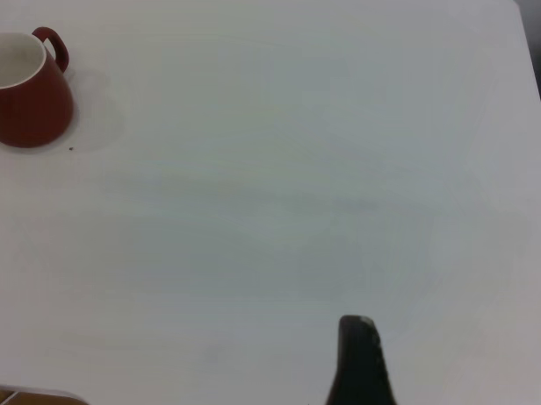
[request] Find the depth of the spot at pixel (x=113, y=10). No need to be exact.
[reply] That's 67 centimeters.
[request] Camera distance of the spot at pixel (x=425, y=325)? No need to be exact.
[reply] It's about 48 centimeters away.
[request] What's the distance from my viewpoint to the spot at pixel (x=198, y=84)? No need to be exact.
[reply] Looks like 62 centimeters.
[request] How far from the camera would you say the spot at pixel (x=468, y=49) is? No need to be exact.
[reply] It's about 66 centimeters away.
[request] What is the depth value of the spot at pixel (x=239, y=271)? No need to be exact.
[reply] I'd say 50 centimeters.
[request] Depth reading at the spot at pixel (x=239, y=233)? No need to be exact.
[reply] The spot at pixel (x=239, y=233) sits about 52 centimeters away.
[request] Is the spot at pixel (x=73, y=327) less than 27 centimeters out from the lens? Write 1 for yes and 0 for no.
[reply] 0
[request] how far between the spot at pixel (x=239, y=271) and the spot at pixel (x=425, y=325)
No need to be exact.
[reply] They're about 18 centimeters apart.
